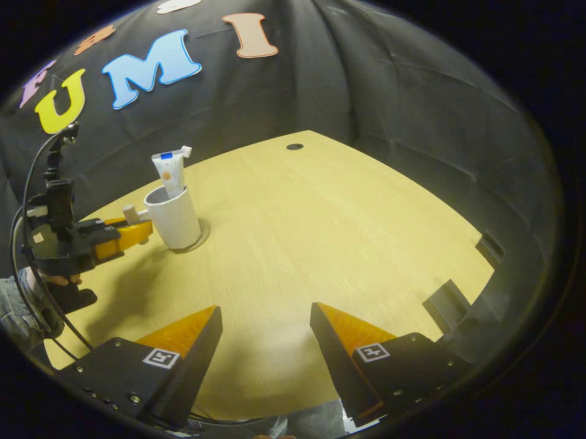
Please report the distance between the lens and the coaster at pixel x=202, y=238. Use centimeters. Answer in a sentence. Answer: Its depth is about 30.4 centimeters.
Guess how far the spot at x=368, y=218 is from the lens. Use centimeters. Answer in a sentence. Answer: The camera is 31.5 centimeters from the spot at x=368, y=218.
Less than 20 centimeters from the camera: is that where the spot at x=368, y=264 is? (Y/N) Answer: N.
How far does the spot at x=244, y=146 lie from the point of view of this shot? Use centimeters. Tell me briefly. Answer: About 65.6 centimeters.
